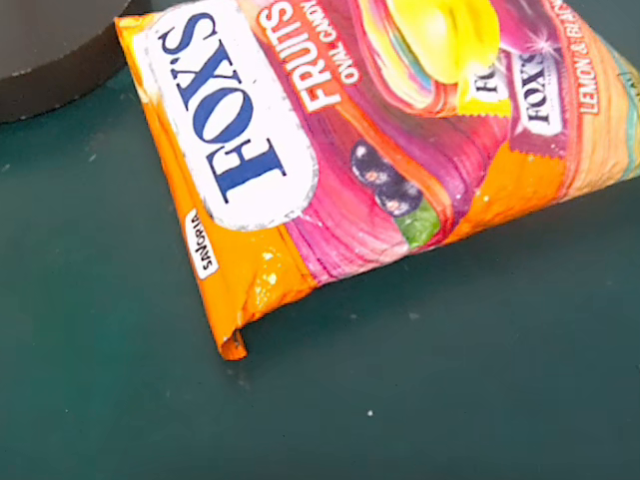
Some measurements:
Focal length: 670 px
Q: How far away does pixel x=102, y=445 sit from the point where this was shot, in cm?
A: 17.7 centimeters
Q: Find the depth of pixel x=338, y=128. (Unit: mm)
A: 217 millimeters
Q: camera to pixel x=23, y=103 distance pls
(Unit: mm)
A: 254 millimeters
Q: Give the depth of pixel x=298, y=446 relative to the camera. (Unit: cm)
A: 18.0 centimeters
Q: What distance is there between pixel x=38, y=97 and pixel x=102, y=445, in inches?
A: 5.6 inches
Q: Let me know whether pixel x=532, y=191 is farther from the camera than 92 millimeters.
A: yep
